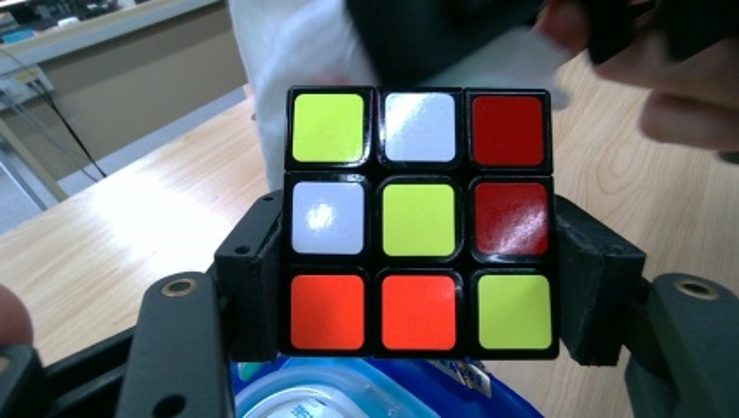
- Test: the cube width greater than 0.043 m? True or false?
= true
